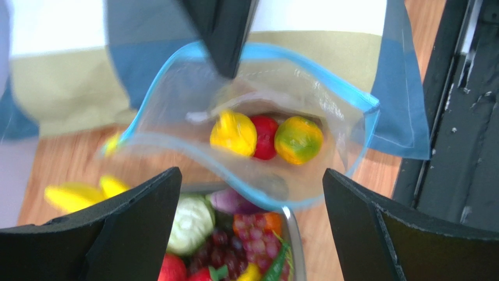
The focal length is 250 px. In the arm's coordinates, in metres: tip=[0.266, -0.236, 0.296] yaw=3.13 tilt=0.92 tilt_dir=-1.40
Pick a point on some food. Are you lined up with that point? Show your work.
Food: at (298, 139)
Where the gripper would land if lowered straight down: (286, 161)
Gap right in the picture ≈ 0.017 m
Gap up in the picture ≈ 0.028 m
Picture right, in the arm's axes = (cos(yaw), sin(yaw)) = (cos(3.13), sin(3.13)) = (-1.000, 0.012)
Picture up, in the arm's axes = (-sin(yaw), cos(yaw)) = (-0.012, -1.000)
Move = gap right · picture right + gap up · picture up = 0.017 · (-1.000, 0.012) + 0.028 · (-0.012, -1.000) = (-0.017, -0.028) m
Target = tip + move = (0.266, -0.236) + (-0.017, -0.028) = (0.249, -0.264) m
Distance to move = √((-0.017)² + (-0.028)²) = 0.033 m
Lined up (within 0.02 m)? 0.033 ≥ 0.02, so no
